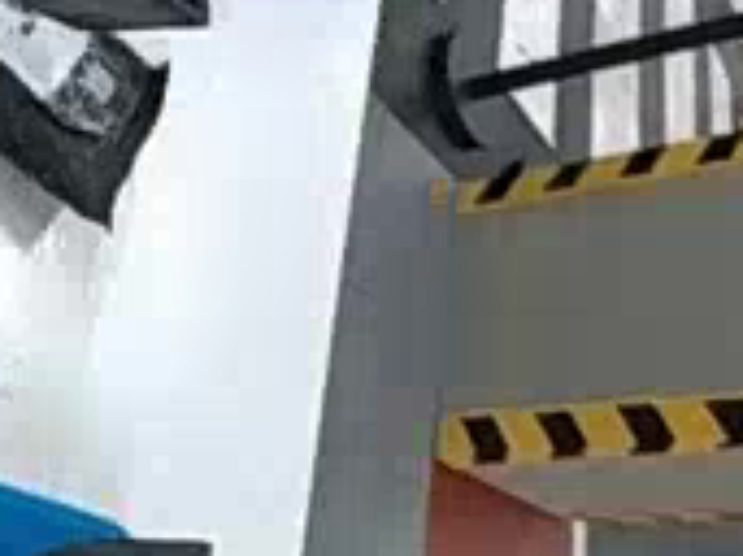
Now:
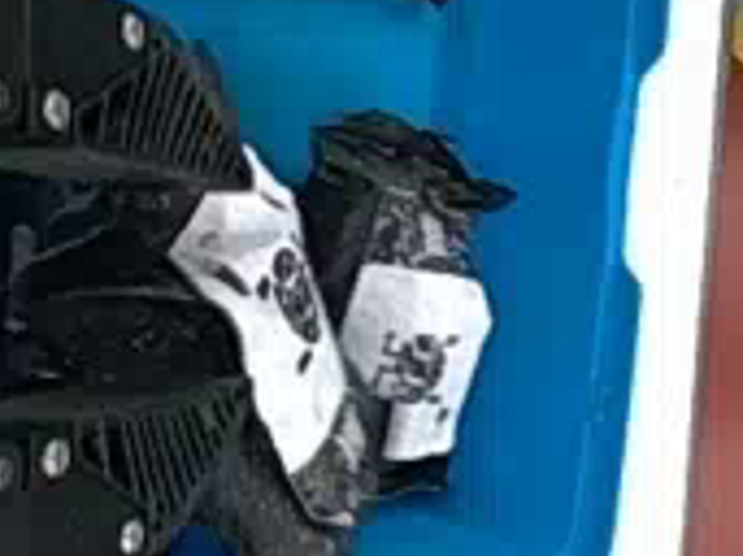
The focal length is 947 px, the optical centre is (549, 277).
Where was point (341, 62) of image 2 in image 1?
out of view
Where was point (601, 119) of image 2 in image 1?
out of view
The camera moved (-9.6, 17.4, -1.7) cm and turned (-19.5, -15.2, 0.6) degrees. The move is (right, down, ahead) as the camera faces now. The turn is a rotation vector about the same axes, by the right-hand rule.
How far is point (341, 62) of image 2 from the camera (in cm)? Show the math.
In image 1: out of view, so can't triangulate
Depth ≈ 33.7 cm
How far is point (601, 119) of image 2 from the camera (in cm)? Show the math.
In image 1: out of view, so can't triangulate
Depth ≈ 34.9 cm
